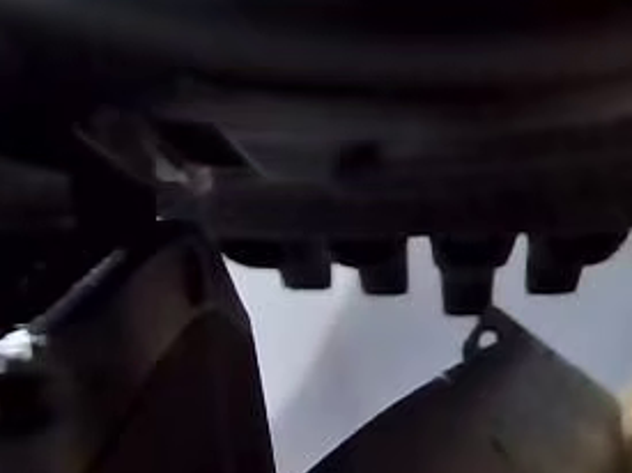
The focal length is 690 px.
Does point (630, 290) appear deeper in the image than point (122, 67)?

yep

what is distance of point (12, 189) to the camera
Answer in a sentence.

The camera is separated from point (12, 189) by 5.5 centimeters.

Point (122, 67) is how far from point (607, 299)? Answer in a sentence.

A straight line from point (607, 299) to point (122, 67) would be 10.6 centimeters long.

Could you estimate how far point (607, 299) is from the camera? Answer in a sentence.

The range from the camera to point (607, 299) is 12.8 centimeters.

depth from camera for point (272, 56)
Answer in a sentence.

Seen from the camera, point (272, 56) lies at a depth of 4.9 centimeters.

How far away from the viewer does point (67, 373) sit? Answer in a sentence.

From the lens, point (67, 373) is about 4.7 centimeters away.

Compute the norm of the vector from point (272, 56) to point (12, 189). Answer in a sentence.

The vector from point (272, 56) to point (12, 189) has a length of 2.3 centimeters.

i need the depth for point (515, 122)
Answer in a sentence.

The depth of point (515, 122) is 5.3 centimeters.

